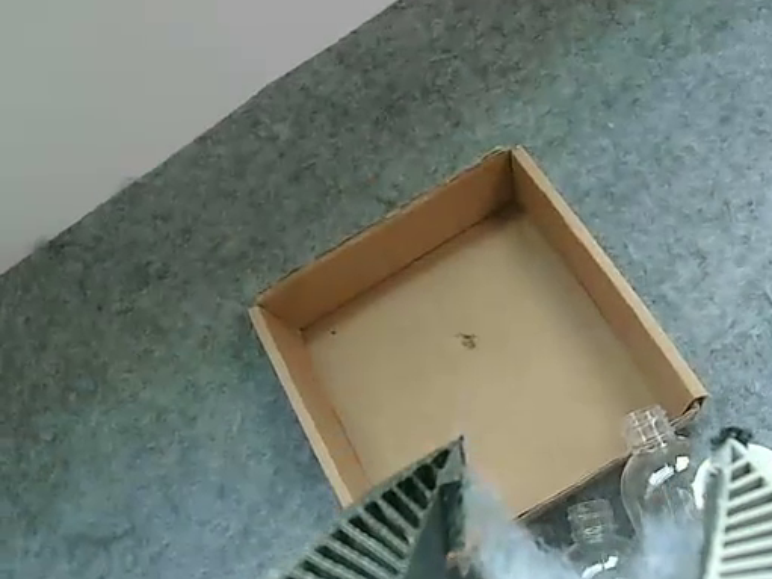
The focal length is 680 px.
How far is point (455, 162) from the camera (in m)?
0.381
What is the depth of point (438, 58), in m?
0.407
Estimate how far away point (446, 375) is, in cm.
34.0
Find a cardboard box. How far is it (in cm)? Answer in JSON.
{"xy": [500, 377], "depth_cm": 33.5}
